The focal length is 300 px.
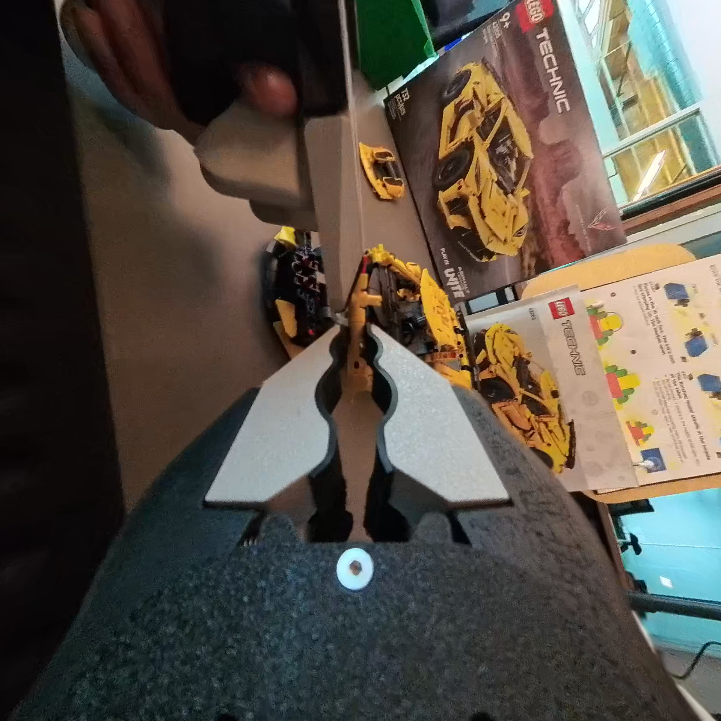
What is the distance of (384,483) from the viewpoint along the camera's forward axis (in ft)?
0.25

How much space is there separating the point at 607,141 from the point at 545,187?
4258mm

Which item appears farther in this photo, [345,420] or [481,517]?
[345,420]

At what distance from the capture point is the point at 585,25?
3637 millimetres

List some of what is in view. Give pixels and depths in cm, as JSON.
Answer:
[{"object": "booklet", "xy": [546, 370], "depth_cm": 41.6}]

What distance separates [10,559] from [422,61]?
689mm

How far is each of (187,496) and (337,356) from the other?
0.07m

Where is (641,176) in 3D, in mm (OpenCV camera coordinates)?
(3201, -2091, 3441)

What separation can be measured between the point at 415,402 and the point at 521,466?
0.03 m

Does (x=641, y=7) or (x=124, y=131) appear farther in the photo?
(x=641, y=7)

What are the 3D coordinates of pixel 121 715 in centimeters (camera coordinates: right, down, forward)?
(-2.9, 4.3, 3.7)

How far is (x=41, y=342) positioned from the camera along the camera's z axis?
9.1cm

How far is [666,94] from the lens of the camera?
124.33 inches

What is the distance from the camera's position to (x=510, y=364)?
0.43 meters

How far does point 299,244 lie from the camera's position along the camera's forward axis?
0.681ft

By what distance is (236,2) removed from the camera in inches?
3.60

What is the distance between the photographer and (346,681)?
0.128 ft

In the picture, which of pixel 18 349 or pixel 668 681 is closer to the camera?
pixel 668 681
